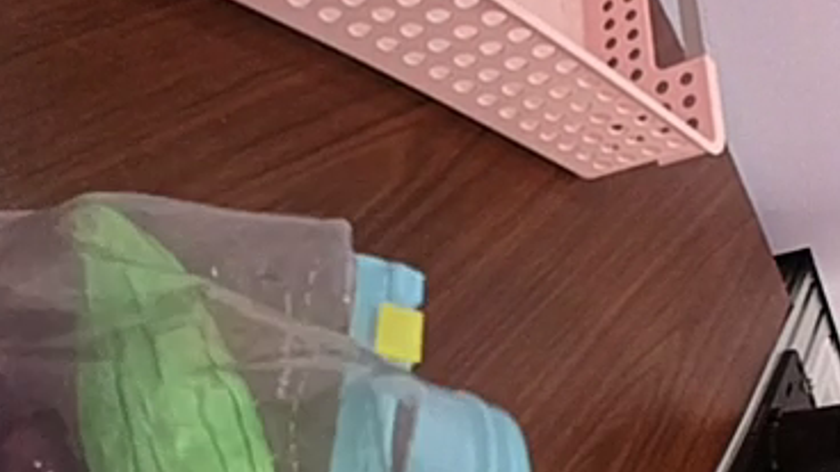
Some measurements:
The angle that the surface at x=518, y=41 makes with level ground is 84 degrees.
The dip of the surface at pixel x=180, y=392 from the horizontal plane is 29 degrees.
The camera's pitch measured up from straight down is 44 degrees.
